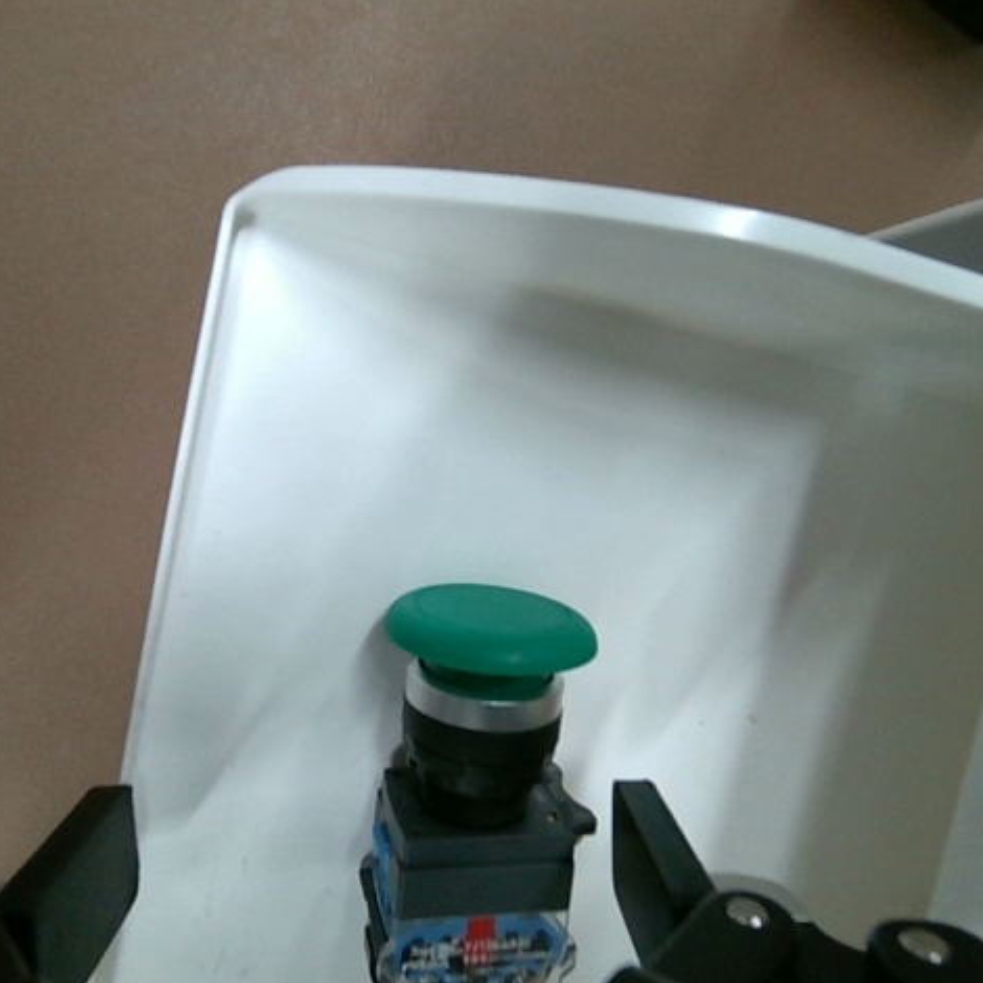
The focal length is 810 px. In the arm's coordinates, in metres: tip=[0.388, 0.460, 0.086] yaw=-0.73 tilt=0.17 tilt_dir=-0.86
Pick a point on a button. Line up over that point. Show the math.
Button: at (484, 776)
Going straight down, the gripper lands at: (374, 797)
Offset right in the picture: about 0.017 m
Offset up in the picture: about 0.015 m
Picture right, in the arm's axes = (cos(yaw), sin(yaw)) = (cos(-0.73), sin(-0.73)) = (0.745, -0.667)
Picture up, in the arm's axes = (-sin(yaw), cos(yaw)) = (0.667, 0.745)
Move = offset right * picture right + offset up * picture up = 0.017 * (0.745, -0.667) + 0.015 * (0.667, 0.745) = (0.023, 0.000) m
New position = tip + move = (0.388, 0.460) + (0.023, 0.000) = (0.411, 0.460) m
Length of the move = sqrt(0.023^2 + 0.000^2) = 0.023 m
Lined up to begin with (within 0.02 m)? 0.023 >= 0.02, so no
